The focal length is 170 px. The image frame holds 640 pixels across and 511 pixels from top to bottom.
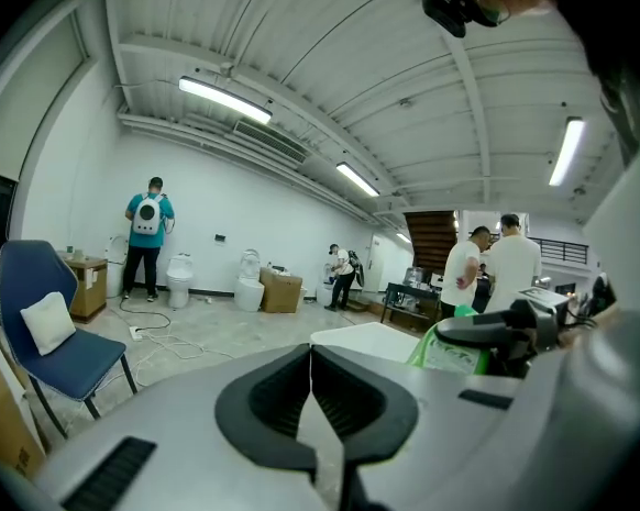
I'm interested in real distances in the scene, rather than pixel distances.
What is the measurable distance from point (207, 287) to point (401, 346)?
3108 millimetres

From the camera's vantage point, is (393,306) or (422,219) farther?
(422,219)

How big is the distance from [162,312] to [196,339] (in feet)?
2.487

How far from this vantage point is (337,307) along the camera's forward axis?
3.954m

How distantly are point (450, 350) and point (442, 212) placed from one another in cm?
485.8

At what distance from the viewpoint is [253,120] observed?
6.763 ft

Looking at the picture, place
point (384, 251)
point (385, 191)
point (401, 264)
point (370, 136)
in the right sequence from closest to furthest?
point (370, 136) < point (385, 191) < point (384, 251) < point (401, 264)

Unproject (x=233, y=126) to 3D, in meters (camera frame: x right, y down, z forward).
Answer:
(-1.410, -2.199, 2.197)

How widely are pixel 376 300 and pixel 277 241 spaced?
3.156 meters

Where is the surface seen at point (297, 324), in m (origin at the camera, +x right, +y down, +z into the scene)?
(-0.338, 1.064, 2.400)

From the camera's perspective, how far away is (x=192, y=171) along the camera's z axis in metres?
2.278

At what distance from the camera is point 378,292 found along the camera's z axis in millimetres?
6352

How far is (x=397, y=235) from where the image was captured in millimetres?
6674

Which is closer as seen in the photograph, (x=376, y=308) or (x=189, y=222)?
(x=189, y=222)

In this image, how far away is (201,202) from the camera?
245.7 cm

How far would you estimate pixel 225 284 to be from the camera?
285.5 centimetres

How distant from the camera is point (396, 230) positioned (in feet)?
18.064

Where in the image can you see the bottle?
[458, 352]
